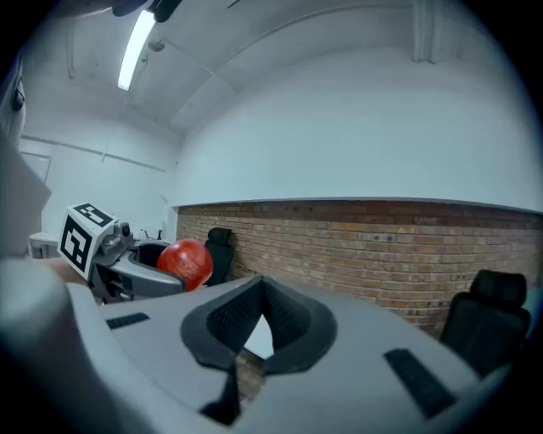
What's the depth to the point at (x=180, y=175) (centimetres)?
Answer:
Around 191.7 centimetres
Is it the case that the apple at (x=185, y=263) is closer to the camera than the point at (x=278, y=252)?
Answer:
Yep
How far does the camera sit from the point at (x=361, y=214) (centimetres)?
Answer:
Around 70.9 centimetres
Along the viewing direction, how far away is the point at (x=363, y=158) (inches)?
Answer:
Around 23.8 inches
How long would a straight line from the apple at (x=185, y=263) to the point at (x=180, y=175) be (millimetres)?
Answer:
Around 2432 millimetres
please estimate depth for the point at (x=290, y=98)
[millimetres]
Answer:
Around 892 millimetres
